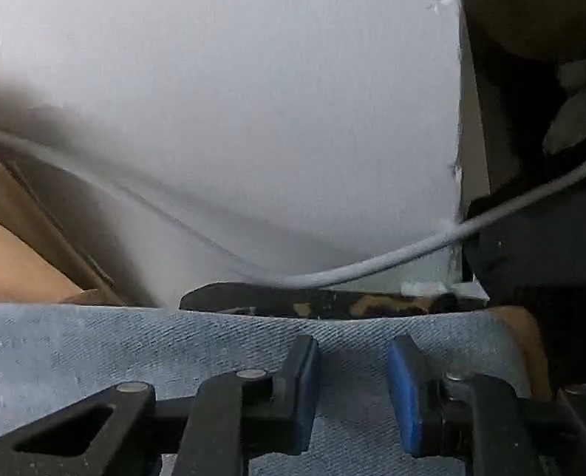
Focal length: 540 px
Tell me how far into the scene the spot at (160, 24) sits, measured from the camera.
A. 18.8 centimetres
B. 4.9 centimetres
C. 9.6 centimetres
A. 18.8 centimetres

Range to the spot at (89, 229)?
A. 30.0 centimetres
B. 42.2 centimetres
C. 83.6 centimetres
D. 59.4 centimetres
A. 30.0 centimetres

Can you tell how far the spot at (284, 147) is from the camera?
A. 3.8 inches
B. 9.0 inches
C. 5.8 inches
B. 9.0 inches

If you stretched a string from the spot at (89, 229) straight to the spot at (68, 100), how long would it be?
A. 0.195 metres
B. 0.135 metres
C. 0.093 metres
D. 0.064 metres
C. 0.093 metres

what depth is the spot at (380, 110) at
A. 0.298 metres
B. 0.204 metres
B. 0.204 metres

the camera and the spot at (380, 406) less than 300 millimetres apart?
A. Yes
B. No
A. Yes

